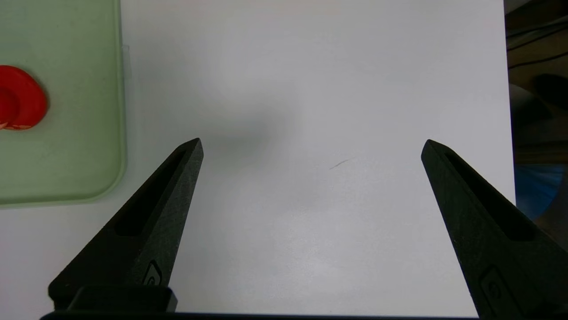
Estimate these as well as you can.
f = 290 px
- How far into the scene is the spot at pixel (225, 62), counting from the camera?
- About 28 cm from the camera.
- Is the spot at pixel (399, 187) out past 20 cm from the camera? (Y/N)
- Y
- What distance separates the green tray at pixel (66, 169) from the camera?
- 25 cm or so.
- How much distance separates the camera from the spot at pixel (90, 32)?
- 26 cm.
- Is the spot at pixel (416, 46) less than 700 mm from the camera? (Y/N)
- Y
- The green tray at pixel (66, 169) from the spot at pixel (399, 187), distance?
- They're about 32 cm apart.
